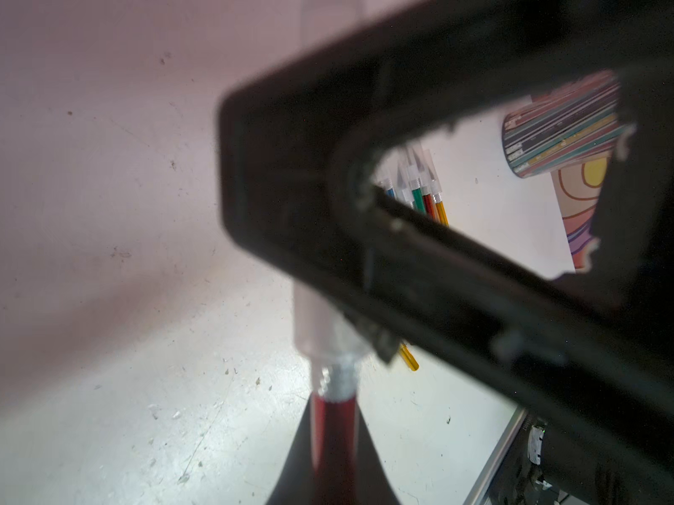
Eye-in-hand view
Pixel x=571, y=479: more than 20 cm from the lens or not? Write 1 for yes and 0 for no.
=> 1
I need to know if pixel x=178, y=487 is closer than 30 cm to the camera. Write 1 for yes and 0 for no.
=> 1
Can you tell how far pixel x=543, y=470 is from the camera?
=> Approximately 32.6 cm.
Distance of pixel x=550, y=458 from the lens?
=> It's 32.0 cm away.
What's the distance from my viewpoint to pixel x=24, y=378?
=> 11.6 cm or so.
